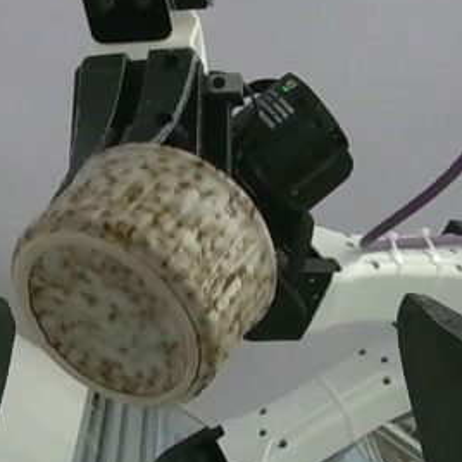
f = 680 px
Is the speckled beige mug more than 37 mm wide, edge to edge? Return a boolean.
true
